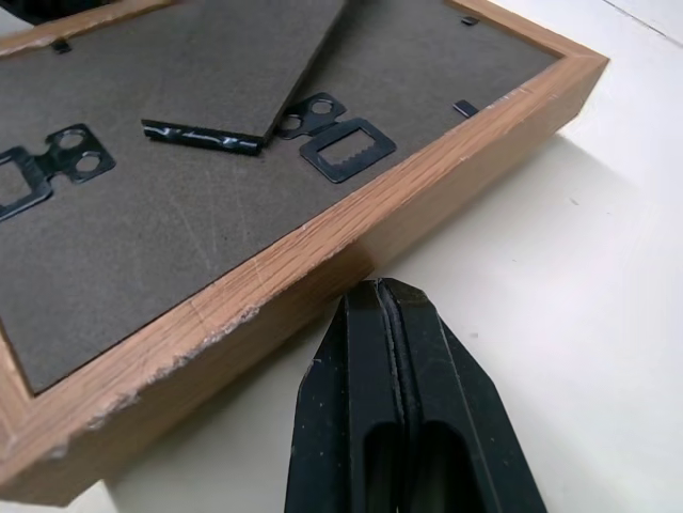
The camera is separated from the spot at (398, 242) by 4 inches.
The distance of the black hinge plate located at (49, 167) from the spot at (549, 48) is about 6 inches.
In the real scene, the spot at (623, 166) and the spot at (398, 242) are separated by 4 inches, point to point.
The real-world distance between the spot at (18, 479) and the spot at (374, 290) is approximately 3 inches.
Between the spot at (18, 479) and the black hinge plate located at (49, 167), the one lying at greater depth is the black hinge plate located at (49, 167).
